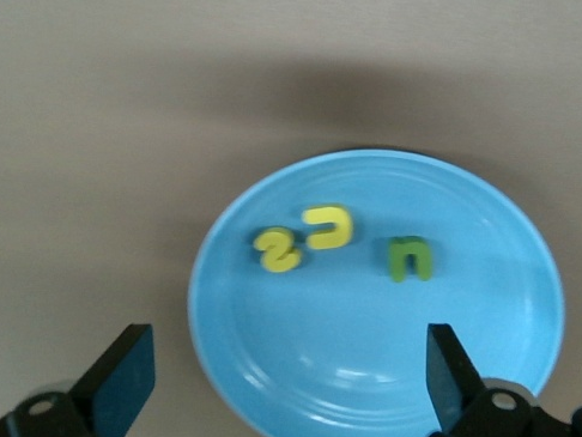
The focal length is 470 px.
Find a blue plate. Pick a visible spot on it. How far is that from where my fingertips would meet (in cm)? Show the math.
Where the fingertips would meet: at (291, 333), depth ≈ 16.4 cm
Blue plate: at (313, 350), depth ≈ 27.2 cm
Ahead = object depth − fingertip depth = 27.2 − 16.4 = 10.8 cm
Right of the fingertips ≈ 0.6 cm
Down from the fingertips ≈ 5.1 cm
Total distance = √(ahead² + right² + down²) = √(10.8² + 0.6² + 5.1²) = 12.0 cm
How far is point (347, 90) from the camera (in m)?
0.238
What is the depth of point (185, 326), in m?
0.285
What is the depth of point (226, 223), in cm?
23.7
